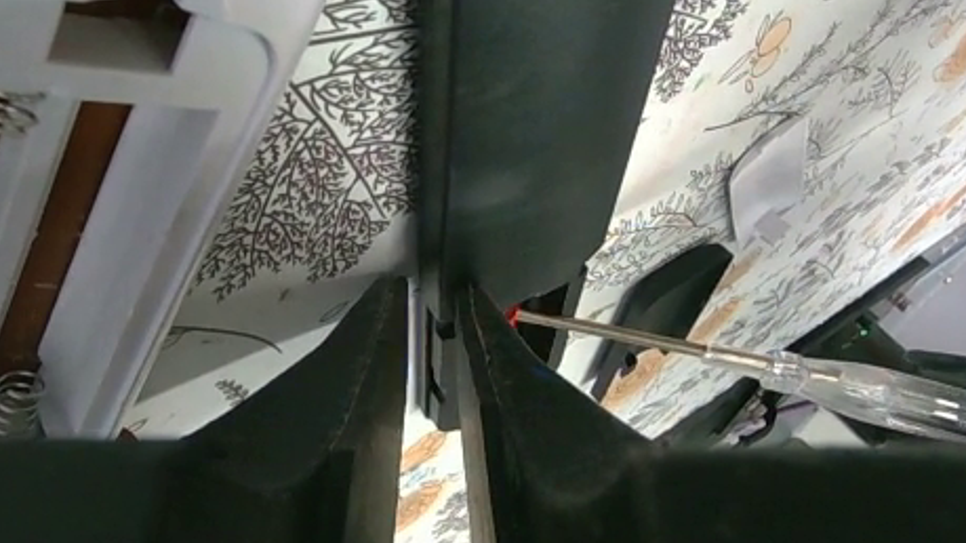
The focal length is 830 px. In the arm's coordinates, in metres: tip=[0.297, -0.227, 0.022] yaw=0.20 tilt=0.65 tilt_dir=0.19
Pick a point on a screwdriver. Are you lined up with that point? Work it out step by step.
Screwdriver: pixel (887, 398)
Spot straight below the gripper: (430, 301)
Offset right in the image: about 0.080 m
Offset up in the image: about -0.041 m
Image right, in the arm's axes = (cos(yaw), sin(yaw)) = (cos(0.20), sin(0.20)) = (0.980, 0.199)
Image up, in the arm's axes = (-sin(yaw), cos(yaw)) = (-0.199, 0.980)
Move = offset right * image right + offset up * image up = 0.080 * (0.980, 0.199) + (-0.041) * (-0.199, 0.980) = (0.087, -0.024) m
Goal = tip + move = (0.297, -0.227) + (0.087, -0.024) = (0.384, -0.251) m
Length of the move = sqrt(0.087^2 + (-0.024)^2) = 0.090 m
Lined up (within 0.02 m)? 0.090 >= 0.02, so no
